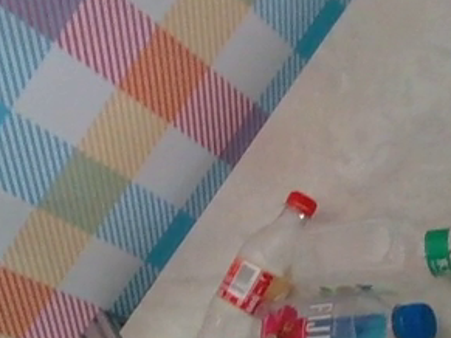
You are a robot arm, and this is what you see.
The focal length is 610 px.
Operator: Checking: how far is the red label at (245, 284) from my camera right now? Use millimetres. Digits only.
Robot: 570
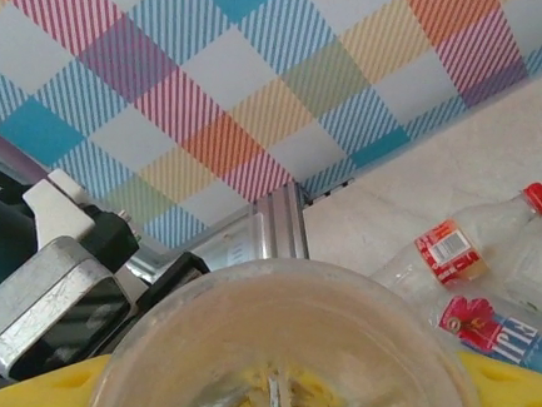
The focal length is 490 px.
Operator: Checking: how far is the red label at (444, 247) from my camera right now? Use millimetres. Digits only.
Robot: 458
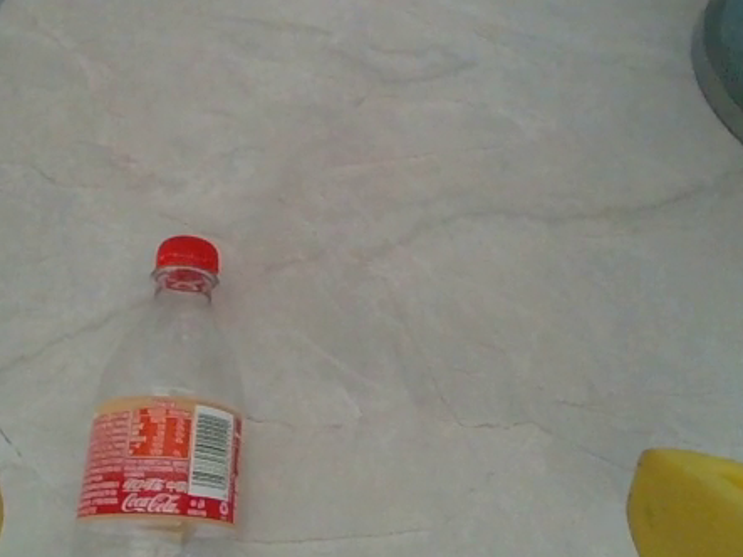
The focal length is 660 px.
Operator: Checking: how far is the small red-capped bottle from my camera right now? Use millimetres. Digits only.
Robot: 234
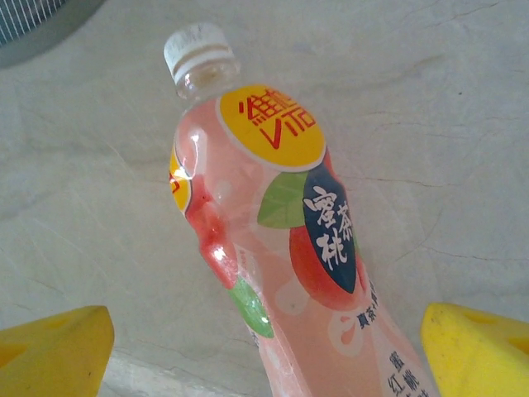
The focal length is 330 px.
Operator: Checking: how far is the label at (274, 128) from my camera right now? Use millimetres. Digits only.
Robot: 117
